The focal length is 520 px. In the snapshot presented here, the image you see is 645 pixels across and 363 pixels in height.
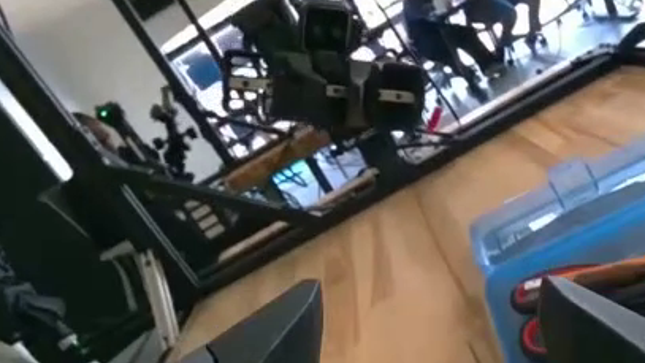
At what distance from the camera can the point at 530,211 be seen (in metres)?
0.473

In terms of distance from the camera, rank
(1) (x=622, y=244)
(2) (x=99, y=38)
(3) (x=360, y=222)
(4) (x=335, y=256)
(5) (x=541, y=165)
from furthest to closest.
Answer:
(2) (x=99, y=38) → (3) (x=360, y=222) → (4) (x=335, y=256) → (5) (x=541, y=165) → (1) (x=622, y=244)

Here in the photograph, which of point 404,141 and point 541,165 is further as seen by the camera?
point 404,141

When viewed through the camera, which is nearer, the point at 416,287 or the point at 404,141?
the point at 416,287

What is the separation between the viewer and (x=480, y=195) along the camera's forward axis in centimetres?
57.1

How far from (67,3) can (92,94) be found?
20.61 inches

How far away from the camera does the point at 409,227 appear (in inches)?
23.88

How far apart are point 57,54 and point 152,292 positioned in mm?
3123

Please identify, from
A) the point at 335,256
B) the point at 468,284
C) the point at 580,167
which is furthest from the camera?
the point at 335,256

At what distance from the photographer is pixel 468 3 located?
3456mm

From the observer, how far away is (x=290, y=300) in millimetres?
94

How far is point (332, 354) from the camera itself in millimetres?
455

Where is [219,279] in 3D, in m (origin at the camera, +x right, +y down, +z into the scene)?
(-0.151, 0.148, 0.792)

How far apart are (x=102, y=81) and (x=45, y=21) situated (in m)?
0.439

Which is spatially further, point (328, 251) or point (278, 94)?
point (328, 251)

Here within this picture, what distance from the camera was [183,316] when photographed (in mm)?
772

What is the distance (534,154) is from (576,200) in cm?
14.5

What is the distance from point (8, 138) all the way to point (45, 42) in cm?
105.3

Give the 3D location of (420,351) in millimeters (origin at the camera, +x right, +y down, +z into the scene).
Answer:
(76, 131, 386)

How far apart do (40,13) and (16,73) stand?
9.999 feet

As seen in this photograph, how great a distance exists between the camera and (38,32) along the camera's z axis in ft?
11.066

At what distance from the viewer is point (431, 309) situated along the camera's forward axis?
1.398 ft

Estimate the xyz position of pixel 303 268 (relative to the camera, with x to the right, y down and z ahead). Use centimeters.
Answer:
(-2.3, 11.4, 67.7)
